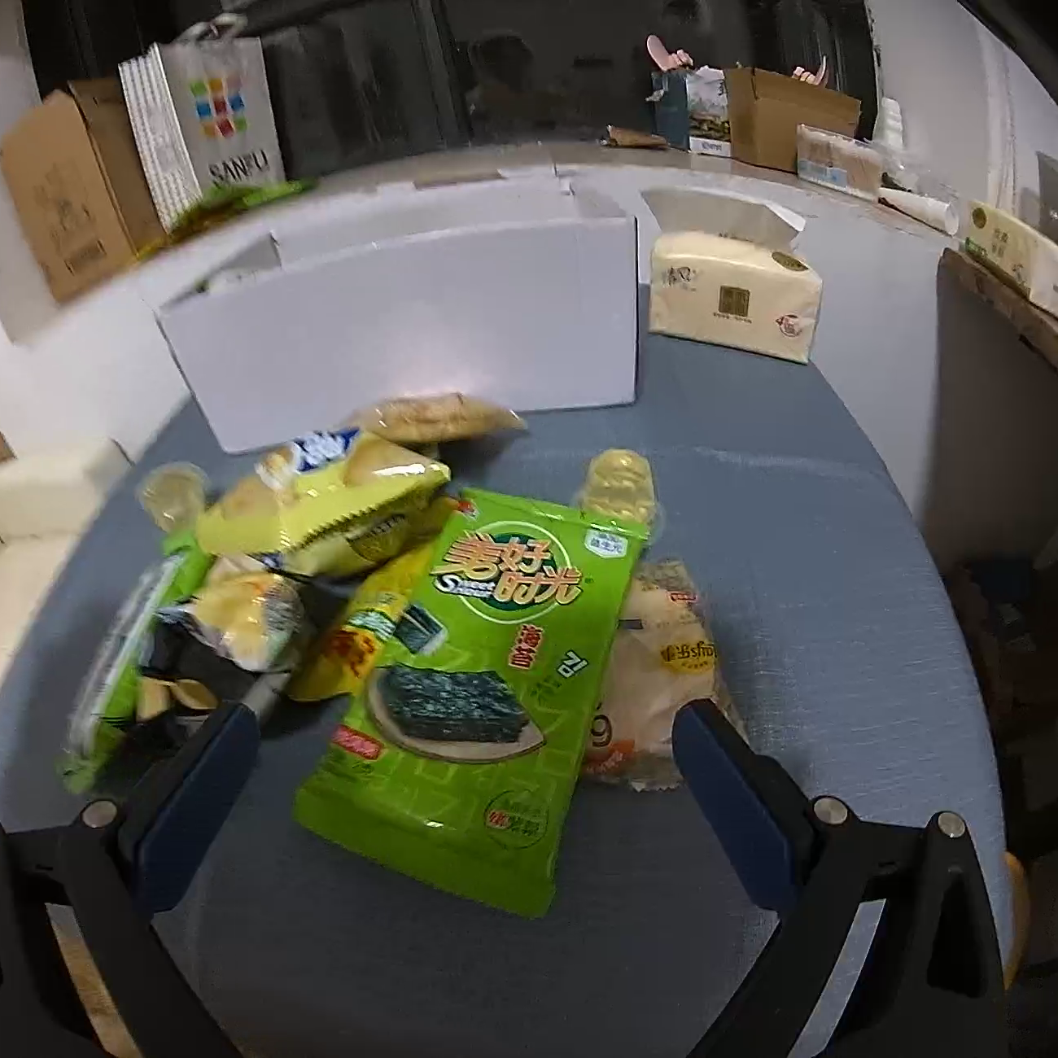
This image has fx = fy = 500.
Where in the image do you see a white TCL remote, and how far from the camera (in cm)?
No white TCL remote visible.
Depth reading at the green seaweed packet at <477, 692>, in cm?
Around 14.8 centimeters.
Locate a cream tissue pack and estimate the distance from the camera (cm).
<735, 301>, 29.4 centimeters
